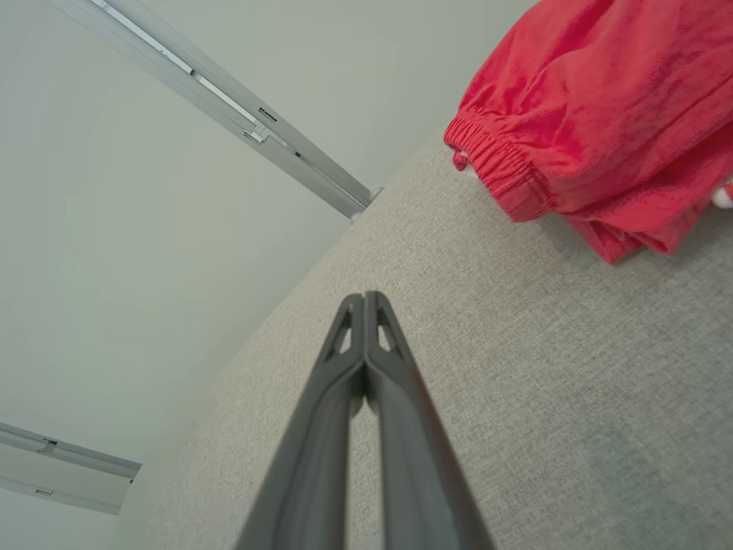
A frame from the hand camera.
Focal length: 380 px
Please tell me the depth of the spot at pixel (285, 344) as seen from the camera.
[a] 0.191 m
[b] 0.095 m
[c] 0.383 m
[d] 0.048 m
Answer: [c]
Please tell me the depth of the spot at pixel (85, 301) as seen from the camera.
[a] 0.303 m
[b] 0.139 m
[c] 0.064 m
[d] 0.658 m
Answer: [d]
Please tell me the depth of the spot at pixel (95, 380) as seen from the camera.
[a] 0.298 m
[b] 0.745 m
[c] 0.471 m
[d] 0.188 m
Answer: [b]
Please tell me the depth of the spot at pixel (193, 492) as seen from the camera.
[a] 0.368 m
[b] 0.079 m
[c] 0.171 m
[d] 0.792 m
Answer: [a]
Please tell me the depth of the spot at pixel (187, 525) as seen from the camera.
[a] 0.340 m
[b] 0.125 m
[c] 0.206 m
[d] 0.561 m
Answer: [a]
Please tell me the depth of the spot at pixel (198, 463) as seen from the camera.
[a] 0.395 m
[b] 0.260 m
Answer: [a]
